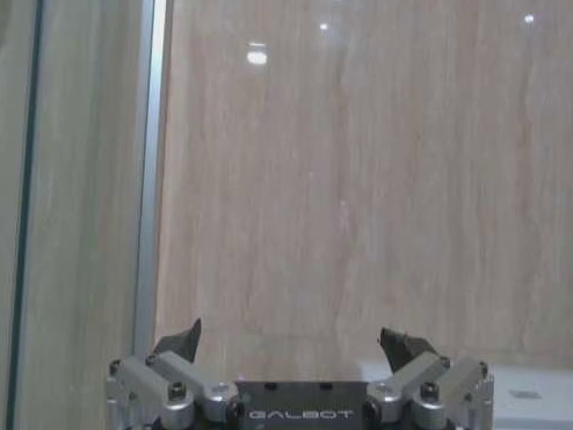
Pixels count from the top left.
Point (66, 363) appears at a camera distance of 20.6 inches.
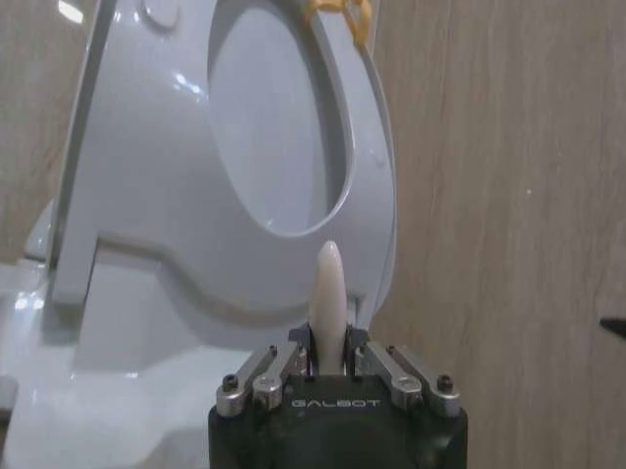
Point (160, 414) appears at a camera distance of 10.8 inches.
